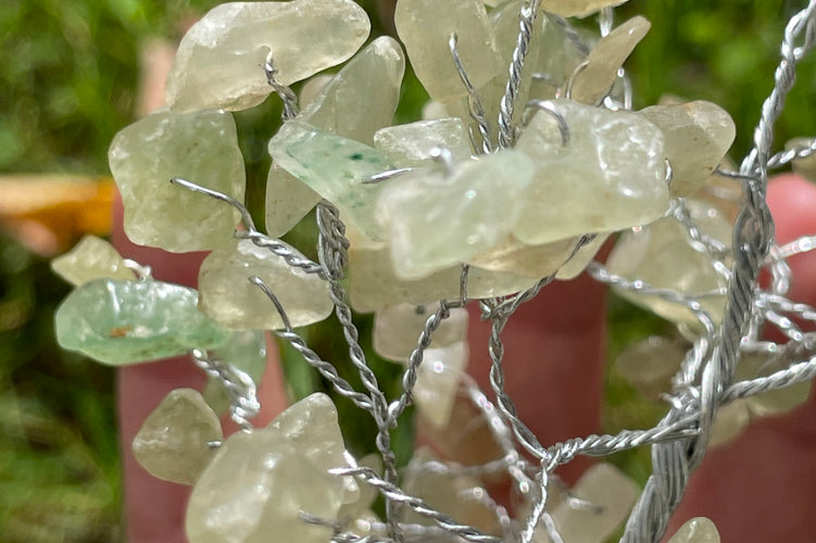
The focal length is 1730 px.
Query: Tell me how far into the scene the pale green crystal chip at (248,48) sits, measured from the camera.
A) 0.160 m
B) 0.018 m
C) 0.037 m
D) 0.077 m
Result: A
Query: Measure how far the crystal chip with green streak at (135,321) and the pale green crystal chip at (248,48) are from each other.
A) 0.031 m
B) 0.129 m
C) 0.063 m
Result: A
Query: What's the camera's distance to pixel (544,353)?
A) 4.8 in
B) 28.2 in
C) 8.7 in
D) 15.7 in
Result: C
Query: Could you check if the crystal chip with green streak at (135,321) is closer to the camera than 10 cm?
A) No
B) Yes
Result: A
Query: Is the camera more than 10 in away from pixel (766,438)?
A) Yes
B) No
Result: B
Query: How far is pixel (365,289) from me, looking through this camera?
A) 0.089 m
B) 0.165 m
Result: B
